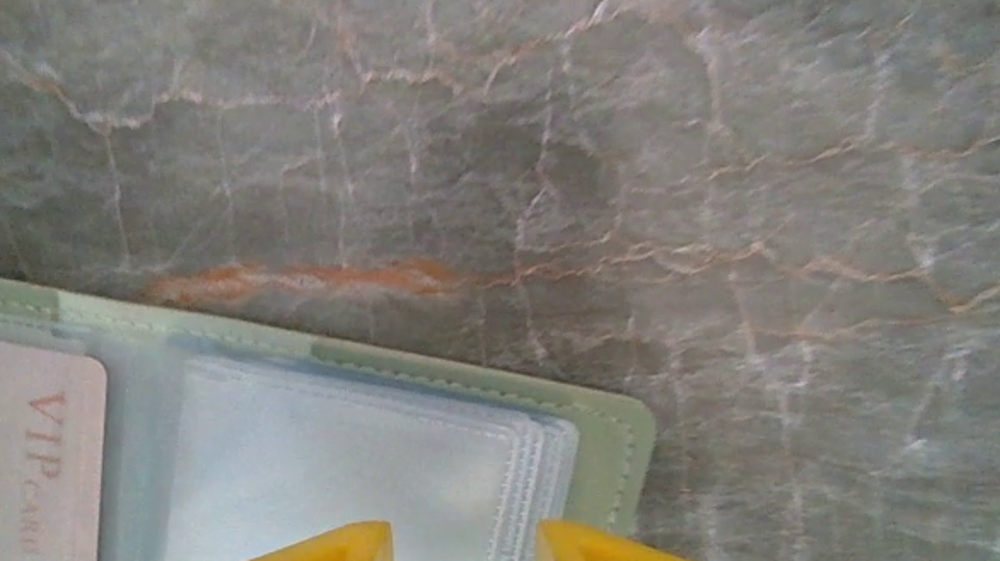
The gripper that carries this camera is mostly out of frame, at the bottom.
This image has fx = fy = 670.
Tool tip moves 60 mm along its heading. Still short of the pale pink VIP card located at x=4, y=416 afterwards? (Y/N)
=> N
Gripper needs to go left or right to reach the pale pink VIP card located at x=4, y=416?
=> Hmm, left.
